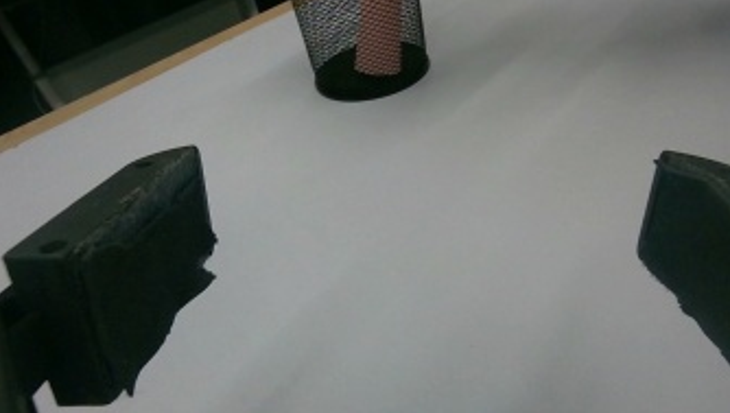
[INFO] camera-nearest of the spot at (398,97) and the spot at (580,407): spot at (580,407)
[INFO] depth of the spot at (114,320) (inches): 2.8
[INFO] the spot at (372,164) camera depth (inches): 10.0
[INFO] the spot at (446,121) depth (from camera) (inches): 10.8
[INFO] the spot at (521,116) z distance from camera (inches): 10.3
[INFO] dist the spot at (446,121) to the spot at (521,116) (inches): 1.7
